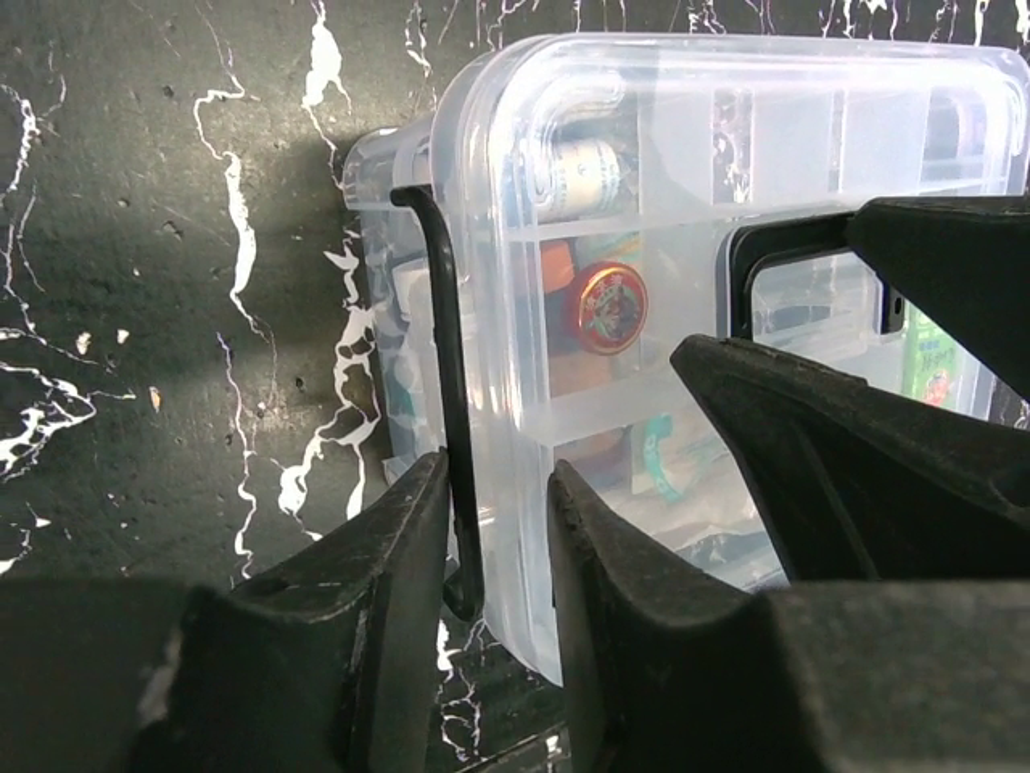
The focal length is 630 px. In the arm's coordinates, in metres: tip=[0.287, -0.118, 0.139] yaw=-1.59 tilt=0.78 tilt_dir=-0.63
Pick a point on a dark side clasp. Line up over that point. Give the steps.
Dark side clasp: at (453, 401)
Spot straight below the gripper: (494, 470)
Error right in the picture ≈ -0.010 m
Error up in the picture ≈ 0.018 m
Picture right, in the arm's axes = (cos(yaw), sin(yaw)) = (cos(-1.59), sin(-1.59)) = (-0.019, -1.000)
Picture up, in the arm's axes = (-sin(yaw), cos(yaw)) = (1.000, -0.019)
Move = error right × picture right + error up × picture up = -0.010 × (-0.019, -1.000) + 0.018 × (1.000, -0.019) = (0.018, 0.010) m
New position = tip + move = (0.287, -0.118) + (0.018, 0.010) = (0.305, -0.108) m
Length of the move = √(0.018² + 0.010²) = 0.021 m
Lined up before moving (within 0.02 m)? 0.021 ≥ 0.02, so no
